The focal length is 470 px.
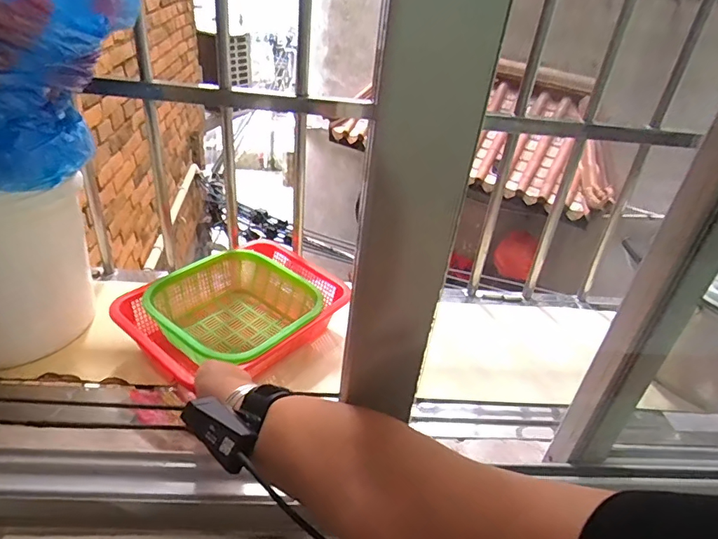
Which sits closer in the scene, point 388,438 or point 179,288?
point 388,438

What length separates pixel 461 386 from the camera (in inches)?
27.38

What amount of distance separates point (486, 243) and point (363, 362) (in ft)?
1.74

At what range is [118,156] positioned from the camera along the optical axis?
67.56 inches

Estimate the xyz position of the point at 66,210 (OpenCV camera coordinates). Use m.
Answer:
(-0.382, -0.077, 0.619)

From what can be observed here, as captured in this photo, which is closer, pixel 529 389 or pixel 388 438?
pixel 388 438

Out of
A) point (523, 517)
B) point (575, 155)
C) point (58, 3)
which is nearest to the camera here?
point (523, 517)

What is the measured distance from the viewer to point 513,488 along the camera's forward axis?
0.26 metres

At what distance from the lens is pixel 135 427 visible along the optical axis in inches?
23.97

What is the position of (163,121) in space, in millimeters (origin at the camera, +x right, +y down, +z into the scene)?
(-927, -704, 2253)

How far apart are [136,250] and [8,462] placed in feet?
4.95

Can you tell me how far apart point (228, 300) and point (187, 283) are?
0.07m

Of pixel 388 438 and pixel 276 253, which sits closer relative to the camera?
pixel 388 438

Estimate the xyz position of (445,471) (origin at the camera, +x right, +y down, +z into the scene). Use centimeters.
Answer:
(5.2, 12.1, 28.3)

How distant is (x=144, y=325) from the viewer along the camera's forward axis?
676 millimetres

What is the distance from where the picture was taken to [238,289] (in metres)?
0.80

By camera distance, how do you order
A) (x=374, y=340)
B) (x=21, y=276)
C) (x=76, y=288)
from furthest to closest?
(x=76, y=288)
(x=21, y=276)
(x=374, y=340)

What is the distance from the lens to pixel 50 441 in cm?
56.9

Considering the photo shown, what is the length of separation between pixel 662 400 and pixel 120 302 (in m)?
0.82

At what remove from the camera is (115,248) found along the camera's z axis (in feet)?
5.55

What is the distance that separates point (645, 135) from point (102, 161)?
1.54m

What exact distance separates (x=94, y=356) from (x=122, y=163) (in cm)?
128.8

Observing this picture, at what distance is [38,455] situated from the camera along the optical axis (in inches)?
20.66
